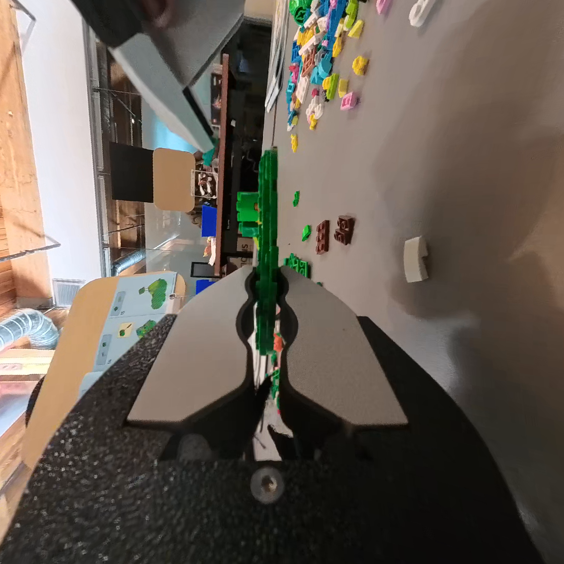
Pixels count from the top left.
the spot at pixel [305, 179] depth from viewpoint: 291 mm.
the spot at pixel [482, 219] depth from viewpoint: 92 mm.
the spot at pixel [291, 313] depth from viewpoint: 97 mm.
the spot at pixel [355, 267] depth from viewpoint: 172 mm.
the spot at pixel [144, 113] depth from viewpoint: 3431 mm.
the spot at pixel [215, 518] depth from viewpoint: 44 mm.
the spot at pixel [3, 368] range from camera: 2493 mm.
